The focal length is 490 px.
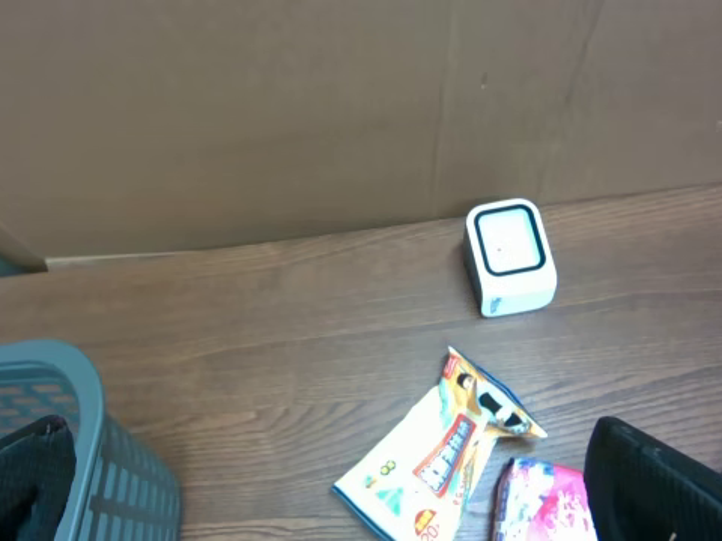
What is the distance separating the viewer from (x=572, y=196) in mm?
719

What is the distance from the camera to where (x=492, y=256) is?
60.5 centimetres

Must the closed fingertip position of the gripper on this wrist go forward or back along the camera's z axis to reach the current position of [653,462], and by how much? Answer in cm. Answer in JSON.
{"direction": "back", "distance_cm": 2.0}

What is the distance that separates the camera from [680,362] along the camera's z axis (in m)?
0.593

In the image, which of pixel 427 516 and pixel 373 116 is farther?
pixel 373 116

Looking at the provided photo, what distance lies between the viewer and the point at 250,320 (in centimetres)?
66.8

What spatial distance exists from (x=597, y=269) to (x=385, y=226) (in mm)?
291

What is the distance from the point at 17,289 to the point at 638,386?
0.884 metres

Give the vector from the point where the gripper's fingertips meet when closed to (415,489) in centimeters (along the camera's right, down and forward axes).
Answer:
(6.4, 19.0, 41.0)

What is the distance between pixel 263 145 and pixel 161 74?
0.141 meters

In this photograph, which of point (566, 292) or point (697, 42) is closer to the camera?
point (697, 42)

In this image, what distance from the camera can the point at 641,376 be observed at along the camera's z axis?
1.930ft

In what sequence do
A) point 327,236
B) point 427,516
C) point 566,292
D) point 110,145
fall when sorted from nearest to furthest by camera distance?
point 427,516
point 110,145
point 566,292
point 327,236

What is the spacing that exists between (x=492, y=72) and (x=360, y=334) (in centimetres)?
34.6

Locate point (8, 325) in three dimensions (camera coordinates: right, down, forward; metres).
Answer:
(-0.539, 0.084, 0.698)

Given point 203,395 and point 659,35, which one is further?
point 203,395

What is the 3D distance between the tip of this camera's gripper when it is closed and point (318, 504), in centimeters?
50.1

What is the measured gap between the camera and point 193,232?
74.0 centimetres

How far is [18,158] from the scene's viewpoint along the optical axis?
60.0cm

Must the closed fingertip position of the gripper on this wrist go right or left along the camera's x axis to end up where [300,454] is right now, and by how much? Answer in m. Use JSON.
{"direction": "left", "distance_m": 0.064}

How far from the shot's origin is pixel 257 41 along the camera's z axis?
0.478 metres

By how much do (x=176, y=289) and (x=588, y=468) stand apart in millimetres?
692

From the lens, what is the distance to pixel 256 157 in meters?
0.612

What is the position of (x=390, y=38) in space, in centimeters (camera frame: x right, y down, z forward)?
(2.8, -22.9, 48.4)

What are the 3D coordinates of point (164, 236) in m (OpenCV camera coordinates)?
(-0.310, -0.053, 0.746)

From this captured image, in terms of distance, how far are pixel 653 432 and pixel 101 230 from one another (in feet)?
2.576

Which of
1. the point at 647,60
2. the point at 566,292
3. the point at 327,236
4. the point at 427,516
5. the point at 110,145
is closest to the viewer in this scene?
the point at 427,516
